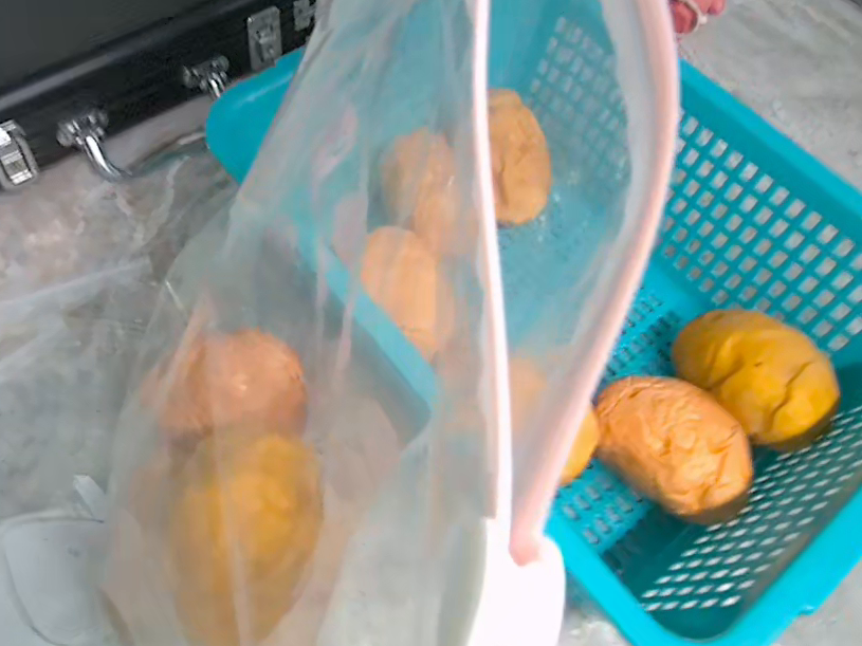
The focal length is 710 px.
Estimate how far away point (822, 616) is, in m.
0.376
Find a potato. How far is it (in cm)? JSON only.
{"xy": [677, 449], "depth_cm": 35.7}
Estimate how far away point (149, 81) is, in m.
0.491
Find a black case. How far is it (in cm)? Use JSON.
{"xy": [29, 22], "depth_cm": 46.8}
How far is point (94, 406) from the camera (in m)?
0.413
